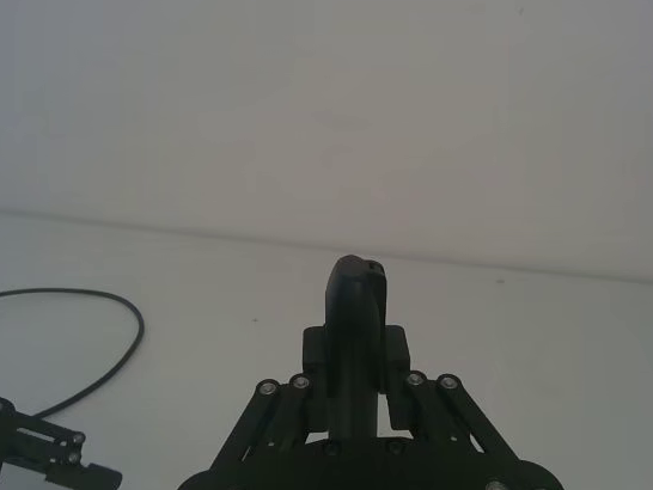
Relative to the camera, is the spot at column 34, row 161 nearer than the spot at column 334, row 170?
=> no
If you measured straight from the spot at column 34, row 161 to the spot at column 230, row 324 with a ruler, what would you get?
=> 42.6 centimeters
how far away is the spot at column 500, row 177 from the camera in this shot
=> 53.7 centimeters
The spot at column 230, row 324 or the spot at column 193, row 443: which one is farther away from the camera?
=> the spot at column 230, row 324
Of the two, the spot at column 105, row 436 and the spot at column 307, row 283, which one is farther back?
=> the spot at column 307, row 283
